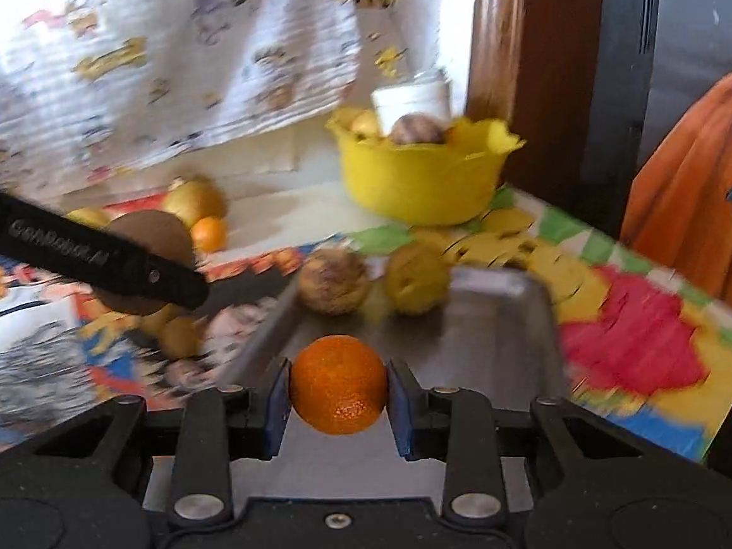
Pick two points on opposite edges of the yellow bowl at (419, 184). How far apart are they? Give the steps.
Real size ~ 16.6 cm
Edges: (341, 163), (499, 176)
Apparent size = sqrt((499 - 341)**2 + (176 - 163)**2) = 159 px
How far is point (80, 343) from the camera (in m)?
0.293
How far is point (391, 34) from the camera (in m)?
0.521
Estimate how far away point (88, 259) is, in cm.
13.2
